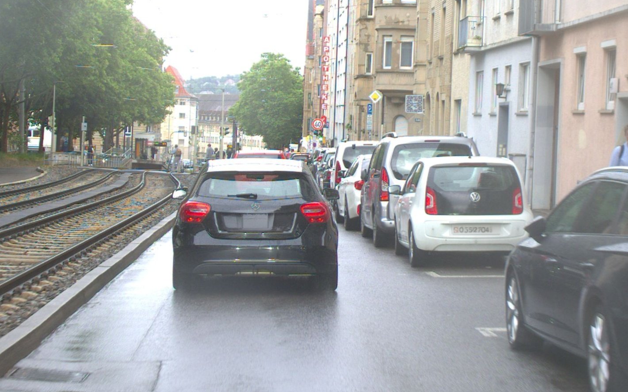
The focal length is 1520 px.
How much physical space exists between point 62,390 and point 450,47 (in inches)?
1927

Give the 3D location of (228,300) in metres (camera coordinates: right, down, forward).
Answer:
(-0.87, 1.05, 15.30)

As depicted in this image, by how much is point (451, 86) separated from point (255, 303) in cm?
4256

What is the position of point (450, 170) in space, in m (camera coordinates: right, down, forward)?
(1.77, -0.34, 19.76)

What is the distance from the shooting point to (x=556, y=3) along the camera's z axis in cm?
3605

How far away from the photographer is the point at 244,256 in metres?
15.3

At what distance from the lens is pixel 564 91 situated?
1418 inches

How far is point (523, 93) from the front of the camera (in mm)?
40698

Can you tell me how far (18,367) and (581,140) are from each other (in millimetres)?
23745

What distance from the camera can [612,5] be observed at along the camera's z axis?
98.8 ft

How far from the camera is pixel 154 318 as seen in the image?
44.1 feet

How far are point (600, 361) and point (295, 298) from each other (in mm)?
6383

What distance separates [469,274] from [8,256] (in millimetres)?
6113

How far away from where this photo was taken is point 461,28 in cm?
5419

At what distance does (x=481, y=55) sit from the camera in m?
49.3

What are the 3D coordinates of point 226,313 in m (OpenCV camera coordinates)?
(-0.80, 1.07, 13.94)

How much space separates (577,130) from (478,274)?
1463 cm

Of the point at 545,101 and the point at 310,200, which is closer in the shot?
the point at 310,200

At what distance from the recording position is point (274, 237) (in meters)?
15.4

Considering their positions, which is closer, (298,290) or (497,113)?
(298,290)

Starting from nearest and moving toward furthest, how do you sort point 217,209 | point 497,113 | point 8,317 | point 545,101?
point 8,317
point 217,209
point 545,101
point 497,113

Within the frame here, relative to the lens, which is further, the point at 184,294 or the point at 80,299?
the point at 184,294

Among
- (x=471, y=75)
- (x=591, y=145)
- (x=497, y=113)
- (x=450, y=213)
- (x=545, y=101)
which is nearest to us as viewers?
(x=450, y=213)
